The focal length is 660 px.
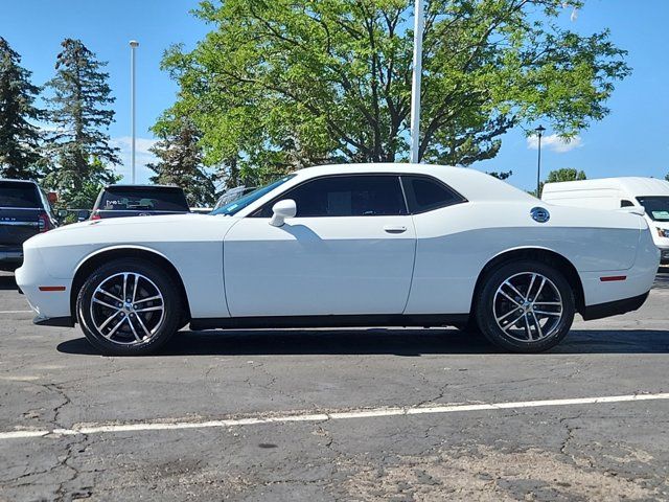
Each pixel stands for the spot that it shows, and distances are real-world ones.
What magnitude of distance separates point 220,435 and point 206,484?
61 cm

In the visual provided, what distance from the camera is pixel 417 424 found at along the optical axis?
3740 millimetres

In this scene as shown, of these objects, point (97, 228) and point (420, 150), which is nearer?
point (97, 228)

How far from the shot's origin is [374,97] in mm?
16031

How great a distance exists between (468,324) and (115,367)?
306cm

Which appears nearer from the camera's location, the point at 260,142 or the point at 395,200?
the point at 395,200

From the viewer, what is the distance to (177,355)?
17.9 ft

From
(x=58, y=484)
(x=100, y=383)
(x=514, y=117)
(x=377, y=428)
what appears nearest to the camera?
(x=58, y=484)

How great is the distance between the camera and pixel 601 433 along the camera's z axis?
364cm

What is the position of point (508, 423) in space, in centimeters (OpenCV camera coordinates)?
(101, 100, 379)

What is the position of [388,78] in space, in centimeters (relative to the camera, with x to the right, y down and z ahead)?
(130, -416, 1588)

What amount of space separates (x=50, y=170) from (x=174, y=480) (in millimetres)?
47816

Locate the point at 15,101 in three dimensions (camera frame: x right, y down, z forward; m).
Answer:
(-18.22, -8.50, 37.41)

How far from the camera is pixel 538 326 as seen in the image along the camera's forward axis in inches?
221

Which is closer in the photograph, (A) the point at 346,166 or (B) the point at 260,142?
(A) the point at 346,166

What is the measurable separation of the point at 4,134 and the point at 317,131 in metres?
28.3

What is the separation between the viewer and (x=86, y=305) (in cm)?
521

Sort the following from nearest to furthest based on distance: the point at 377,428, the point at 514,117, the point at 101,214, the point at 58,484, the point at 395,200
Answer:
1. the point at 58,484
2. the point at 377,428
3. the point at 395,200
4. the point at 101,214
5. the point at 514,117

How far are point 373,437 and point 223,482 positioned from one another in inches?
36.1

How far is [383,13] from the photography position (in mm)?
15477

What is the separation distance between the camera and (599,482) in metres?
2.99

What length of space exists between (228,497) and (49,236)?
3.33 meters

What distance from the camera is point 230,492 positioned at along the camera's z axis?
112 inches
